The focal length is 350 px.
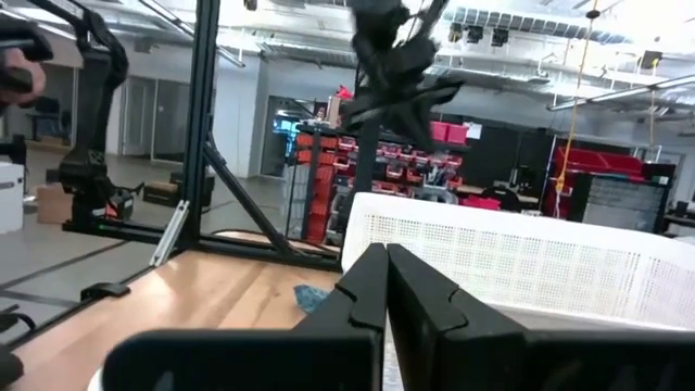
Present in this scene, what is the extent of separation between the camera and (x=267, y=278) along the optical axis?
67.5cm

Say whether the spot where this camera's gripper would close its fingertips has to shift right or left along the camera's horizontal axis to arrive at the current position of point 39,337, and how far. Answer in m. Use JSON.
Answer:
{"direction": "left", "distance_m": 0.376}

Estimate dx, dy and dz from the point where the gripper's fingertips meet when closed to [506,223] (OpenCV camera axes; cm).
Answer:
(18.2, 1.3, 32.0)

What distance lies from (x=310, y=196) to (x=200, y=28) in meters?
1.990

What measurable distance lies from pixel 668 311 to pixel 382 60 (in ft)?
1.376

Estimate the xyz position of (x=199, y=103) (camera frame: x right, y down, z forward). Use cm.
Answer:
(-31.0, -19.4, 72.2)

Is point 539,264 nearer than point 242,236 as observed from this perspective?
Yes

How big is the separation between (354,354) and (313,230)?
8.716ft

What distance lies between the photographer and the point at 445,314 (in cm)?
6.2

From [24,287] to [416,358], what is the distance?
2896 millimetres

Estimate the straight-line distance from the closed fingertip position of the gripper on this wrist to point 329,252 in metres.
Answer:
0.716

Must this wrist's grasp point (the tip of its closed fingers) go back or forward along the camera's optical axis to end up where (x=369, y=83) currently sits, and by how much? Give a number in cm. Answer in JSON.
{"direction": "forward", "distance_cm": 34.1}

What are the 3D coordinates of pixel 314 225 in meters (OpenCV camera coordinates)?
(-0.263, 0.209, 2.659)

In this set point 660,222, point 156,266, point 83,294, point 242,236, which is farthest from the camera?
point 660,222

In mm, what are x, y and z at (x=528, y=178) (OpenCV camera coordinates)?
(2131, -226, 4161)

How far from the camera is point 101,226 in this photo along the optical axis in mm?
785

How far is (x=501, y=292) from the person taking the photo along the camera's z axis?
1.427 ft

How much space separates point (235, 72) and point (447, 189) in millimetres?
3587

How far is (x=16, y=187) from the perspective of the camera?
2820 millimetres

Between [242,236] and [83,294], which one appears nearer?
[83,294]

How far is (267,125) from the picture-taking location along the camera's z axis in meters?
4.805

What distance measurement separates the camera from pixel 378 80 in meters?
0.439

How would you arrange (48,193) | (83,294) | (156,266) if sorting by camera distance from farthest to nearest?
(48,193), (156,266), (83,294)

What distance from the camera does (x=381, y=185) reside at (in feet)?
7.671

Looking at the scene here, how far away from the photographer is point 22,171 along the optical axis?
284.7cm

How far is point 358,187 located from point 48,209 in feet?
12.062
